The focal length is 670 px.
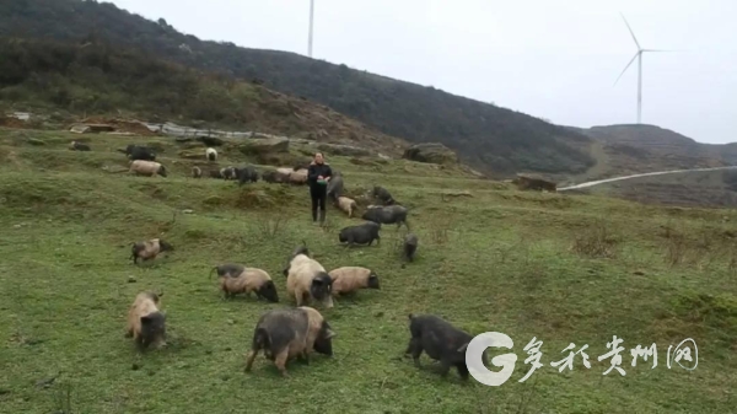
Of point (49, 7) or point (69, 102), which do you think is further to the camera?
point (49, 7)

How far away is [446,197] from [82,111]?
88.4 feet

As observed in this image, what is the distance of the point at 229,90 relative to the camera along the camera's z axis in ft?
165

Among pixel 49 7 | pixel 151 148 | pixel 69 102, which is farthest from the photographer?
pixel 49 7

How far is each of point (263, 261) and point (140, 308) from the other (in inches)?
169

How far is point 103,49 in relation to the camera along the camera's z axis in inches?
1871

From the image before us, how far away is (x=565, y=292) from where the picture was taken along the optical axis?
1075 centimetres

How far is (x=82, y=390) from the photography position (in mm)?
6961

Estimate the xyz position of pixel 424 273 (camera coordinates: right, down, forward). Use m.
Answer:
(1.01, 1.20, 12.07)

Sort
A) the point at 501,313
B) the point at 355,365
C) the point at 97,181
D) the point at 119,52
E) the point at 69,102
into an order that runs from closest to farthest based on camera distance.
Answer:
1. the point at 355,365
2. the point at 501,313
3. the point at 97,181
4. the point at 69,102
5. the point at 119,52

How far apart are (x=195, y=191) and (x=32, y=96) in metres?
26.2

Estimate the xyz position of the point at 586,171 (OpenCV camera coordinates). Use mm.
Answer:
(24608, -4020, 75312)

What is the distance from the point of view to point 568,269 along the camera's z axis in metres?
11.7

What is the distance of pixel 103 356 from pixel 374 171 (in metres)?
21.6

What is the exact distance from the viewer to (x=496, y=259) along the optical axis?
12.7 meters

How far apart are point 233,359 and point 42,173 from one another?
1394cm

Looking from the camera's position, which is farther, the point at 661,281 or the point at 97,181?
the point at 97,181

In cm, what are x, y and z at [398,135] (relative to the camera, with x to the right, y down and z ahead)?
(324, -767, 7181)

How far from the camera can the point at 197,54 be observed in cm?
7575

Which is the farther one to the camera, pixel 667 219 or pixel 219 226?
pixel 667 219

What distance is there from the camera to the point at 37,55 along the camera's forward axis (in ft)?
143

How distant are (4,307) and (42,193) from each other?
8.11 metres

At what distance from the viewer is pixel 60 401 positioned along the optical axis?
645cm
